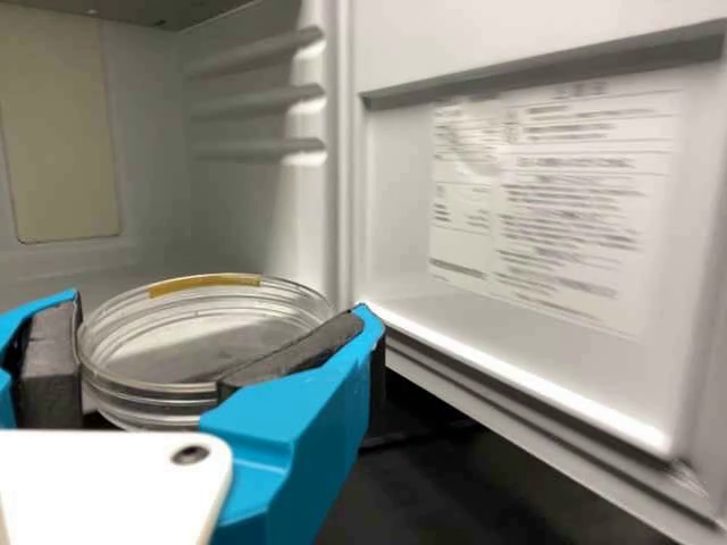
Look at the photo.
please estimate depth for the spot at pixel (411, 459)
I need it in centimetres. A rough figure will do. About 37cm.
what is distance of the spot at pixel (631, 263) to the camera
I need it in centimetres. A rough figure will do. About 23cm.
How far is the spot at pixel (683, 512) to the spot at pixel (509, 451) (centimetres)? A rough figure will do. About 16cm.
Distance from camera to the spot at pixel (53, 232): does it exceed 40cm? Yes.
